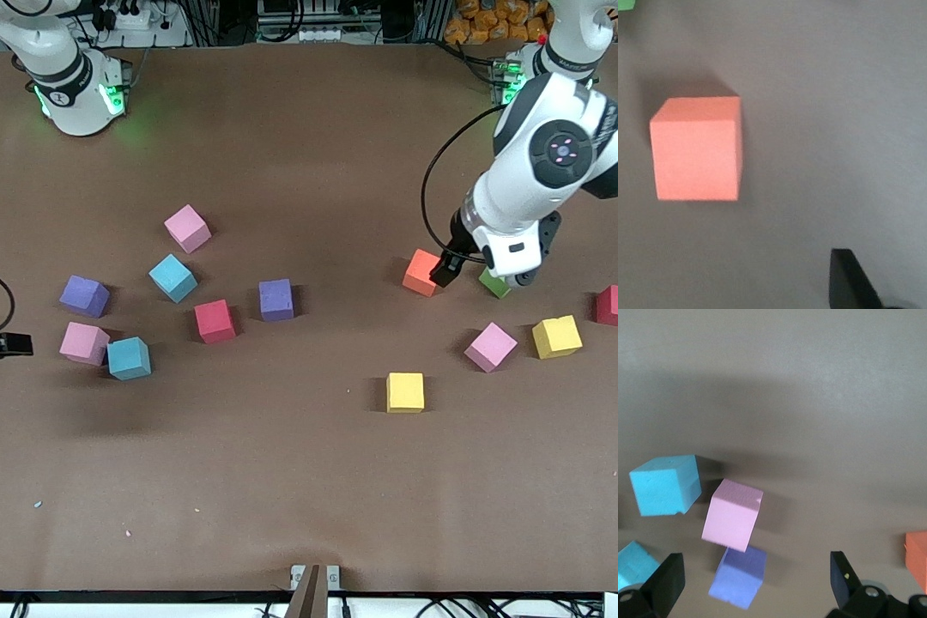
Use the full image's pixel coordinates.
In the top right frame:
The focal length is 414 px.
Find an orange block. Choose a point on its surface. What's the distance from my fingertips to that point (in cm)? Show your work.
Where the fingertips would meet: at (709, 269), depth: about 16.4 cm
Orange block: at (698, 147), depth: about 28.7 cm
Ahead = object depth - fingertip depth = 28.7 - 16.4 = 12.3 cm
Right of the fingertips: about -1.5 cm
Down from the fingertips: about -3.8 cm
Distance = sqrt(ahead^2 + right^2 + down^2) = sqrt(12.3^2 + (-1.5)^2 + (-3.8)^2) = 13.0 cm
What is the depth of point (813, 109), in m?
0.335
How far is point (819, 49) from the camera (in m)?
0.320
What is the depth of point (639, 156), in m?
0.360
